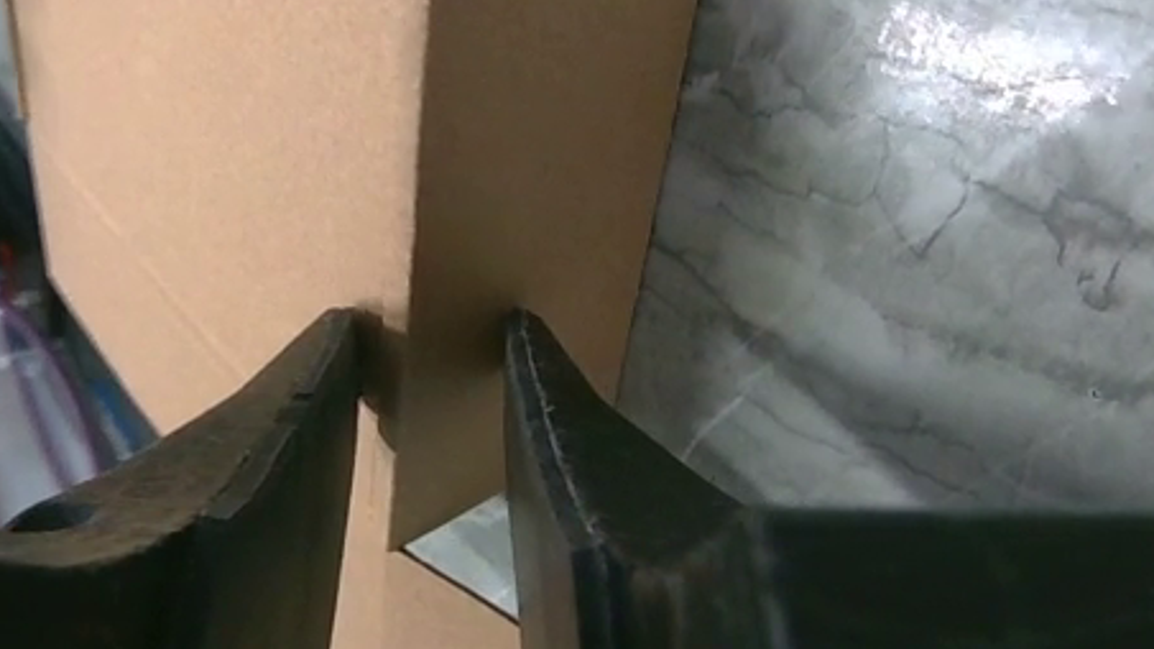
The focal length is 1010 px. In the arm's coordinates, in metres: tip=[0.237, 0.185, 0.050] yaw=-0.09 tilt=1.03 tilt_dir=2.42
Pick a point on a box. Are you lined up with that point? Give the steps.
Box: at (335, 62)
Spot straight below the gripper: (605, 276)
Offset right in the picture ≈ -0.002 m
Offset up in the picture ≈ 0.042 m
Picture right, in the arm's axes = (cos(yaw), sin(yaw)) = (cos(-0.09), sin(-0.09)) = (0.996, -0.090)
Picture up, in the arm's axes = (-sin(yaw), cos(yaw)) = (0.090, 0.996)
Move = offset right * picture right + offset up * picture up = -0.002 * (0.996, -0.090) + 0.042 * (0.090, 0.996) = (0.002, 0.042) m
New position = tip + move = (0.237, 0.185) + (0.002, 0.042) = (0.239, 0.227) m
Length of the move = sqrt(0.002^2 + 0.042^2) = 0.042 m
Lined up (within 0.02 m)? 0.042 >= 0.02, so no
